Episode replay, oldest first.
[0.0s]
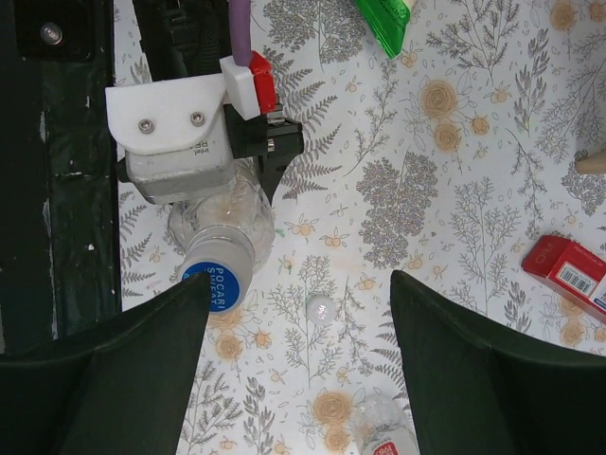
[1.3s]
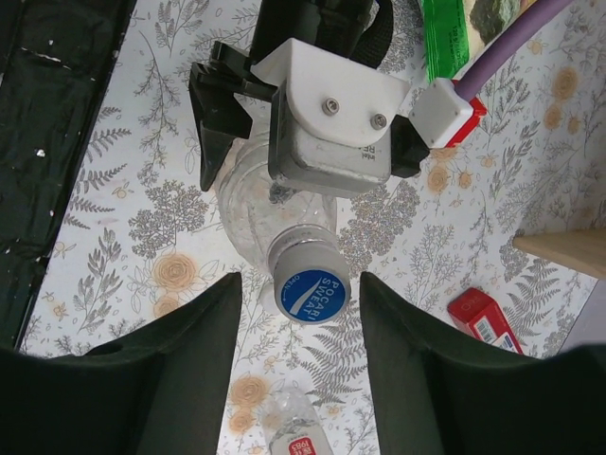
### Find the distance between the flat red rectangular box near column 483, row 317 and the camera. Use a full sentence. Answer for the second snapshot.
Looking through the camera, the flat red rectangular box near column 483, row 317 is about 45.8 cm away.

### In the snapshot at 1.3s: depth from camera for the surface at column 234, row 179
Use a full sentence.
The surface at column 234, row 179 is at a depth of 18.9 cm.

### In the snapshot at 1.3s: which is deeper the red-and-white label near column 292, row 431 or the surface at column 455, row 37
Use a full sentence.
Depth comparison of the red-and-white label near column 292, row 431 and the surface at column 455, row 37: the farther is the red-and-white label near column 292, row 431.

